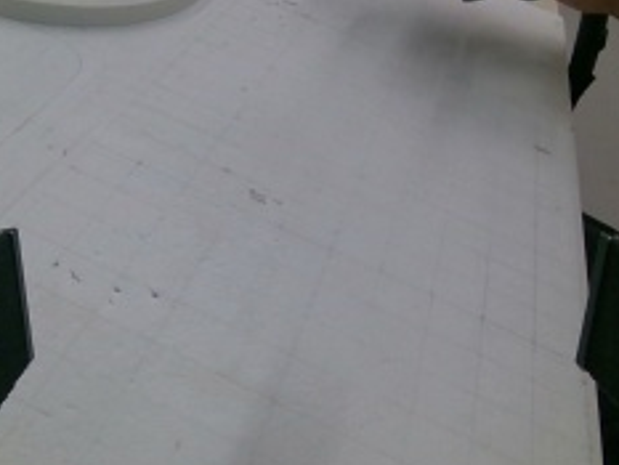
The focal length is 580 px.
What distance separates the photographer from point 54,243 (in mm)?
212

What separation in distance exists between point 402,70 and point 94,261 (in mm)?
269

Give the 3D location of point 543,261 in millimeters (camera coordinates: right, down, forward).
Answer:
(117, 15, 305)

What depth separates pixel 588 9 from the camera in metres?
0.428

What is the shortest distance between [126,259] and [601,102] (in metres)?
2.122

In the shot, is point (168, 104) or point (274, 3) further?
point (274, 3)

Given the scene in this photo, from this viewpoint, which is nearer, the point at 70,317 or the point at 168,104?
the point at 70,317

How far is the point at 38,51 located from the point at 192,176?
11.7 cm

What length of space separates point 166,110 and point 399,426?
0.188 meters

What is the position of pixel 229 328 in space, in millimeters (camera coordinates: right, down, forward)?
(-30, 36, 214)

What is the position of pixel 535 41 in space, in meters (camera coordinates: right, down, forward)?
(0.193, -0.166, 0.518)

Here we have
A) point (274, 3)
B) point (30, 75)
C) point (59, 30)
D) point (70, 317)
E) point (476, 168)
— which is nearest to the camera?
point (70, 317)

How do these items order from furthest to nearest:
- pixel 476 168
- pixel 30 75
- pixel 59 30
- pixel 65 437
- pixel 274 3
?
pixel 274 3 > pixel 476 168 > pixel 59 30 > pixel 30 75 > pixel 65 437

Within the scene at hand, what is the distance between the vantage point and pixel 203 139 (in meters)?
0.284

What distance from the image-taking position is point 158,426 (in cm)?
17.9

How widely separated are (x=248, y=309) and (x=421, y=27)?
32.9cm

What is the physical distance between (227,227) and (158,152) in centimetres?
5.4

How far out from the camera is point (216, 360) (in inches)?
7.98

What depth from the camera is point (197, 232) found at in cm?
24.1

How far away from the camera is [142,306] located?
20.7 centimetres

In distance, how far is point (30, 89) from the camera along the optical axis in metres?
0.268

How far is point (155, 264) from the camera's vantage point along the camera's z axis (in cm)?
22.2

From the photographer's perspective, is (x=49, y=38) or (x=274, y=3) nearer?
(x=49, y=38)
